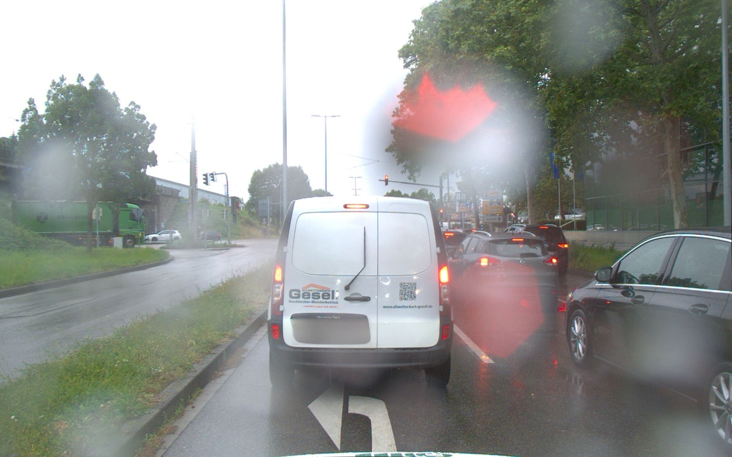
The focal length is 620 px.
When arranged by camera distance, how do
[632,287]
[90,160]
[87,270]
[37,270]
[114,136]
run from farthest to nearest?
[90,160] > [114,136] > [87,270] > [37,270] > [632,287]

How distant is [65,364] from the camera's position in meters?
5.98

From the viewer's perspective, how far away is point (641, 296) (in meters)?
5.63

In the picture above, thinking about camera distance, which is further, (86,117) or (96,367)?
(86,117)

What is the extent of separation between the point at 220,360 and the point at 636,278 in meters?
4.18

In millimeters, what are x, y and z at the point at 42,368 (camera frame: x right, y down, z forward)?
(-3351, 1397, 6266)

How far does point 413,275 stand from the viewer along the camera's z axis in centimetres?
550

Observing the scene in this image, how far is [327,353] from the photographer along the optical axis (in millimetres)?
5412

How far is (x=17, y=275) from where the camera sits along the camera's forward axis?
66.3 feet

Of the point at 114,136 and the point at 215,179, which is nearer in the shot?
the point at 114,136

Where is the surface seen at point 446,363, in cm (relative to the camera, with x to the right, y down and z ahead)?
(66, 118, 546)

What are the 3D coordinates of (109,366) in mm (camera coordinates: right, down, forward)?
(-2450, 1265, 5750)

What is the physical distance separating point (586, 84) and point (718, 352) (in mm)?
20013

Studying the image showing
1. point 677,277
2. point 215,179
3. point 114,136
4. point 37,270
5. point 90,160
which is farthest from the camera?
point 215,179

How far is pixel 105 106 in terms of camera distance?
102 ft

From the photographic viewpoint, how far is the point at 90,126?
3083 centimetres

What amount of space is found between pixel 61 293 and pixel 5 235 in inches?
498

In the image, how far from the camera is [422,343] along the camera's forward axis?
5488 millimetres

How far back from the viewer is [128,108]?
32219 millimetres

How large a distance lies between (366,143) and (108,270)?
2130 centimetres

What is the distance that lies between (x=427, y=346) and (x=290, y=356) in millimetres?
1197

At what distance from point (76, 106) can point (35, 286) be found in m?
14.7

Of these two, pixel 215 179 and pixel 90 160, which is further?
pixel 215 179
